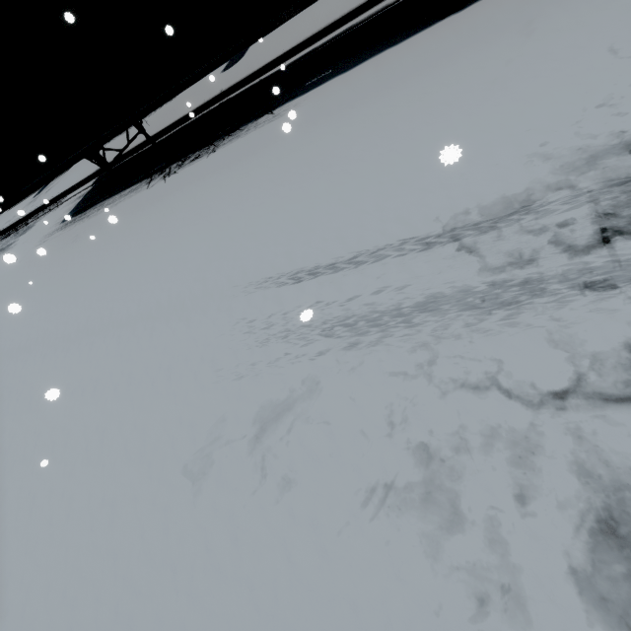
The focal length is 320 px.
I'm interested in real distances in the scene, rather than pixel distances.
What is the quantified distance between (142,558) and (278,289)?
2.43 m

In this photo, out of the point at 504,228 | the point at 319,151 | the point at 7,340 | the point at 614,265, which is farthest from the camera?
the point at 7,340

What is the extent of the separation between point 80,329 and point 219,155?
451 centimetres

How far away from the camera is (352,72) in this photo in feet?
19.8

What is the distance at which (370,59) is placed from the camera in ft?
19.7

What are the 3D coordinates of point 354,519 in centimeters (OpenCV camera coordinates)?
(22, 116, 180)

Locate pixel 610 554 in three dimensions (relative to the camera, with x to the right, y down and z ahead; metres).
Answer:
(1.23, 0.99, 1.31)

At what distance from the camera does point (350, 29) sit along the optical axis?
782 cm

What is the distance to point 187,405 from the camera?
2947mm

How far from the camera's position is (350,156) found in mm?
4203

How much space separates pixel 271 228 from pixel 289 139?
2465 mm

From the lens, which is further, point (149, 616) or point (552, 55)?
point (552, 55)

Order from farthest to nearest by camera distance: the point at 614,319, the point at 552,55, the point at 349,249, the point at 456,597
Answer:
the point at 552,55 > the point at 349,249 > the point at 614,319 > the point at 456,597

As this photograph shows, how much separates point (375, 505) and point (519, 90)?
4.21m

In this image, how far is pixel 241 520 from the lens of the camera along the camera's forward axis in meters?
2.10

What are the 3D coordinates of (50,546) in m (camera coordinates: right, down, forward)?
(-2.30, 2.01, 2.74)

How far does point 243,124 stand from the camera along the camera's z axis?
746 centimetres

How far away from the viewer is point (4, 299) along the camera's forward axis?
27.9 feet

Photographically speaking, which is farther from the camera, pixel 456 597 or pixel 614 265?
pixel 614 265

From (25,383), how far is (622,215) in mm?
7314

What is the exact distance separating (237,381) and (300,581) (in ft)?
5.02

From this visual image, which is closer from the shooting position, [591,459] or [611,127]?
[591,459]

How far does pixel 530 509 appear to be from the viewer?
1493mm
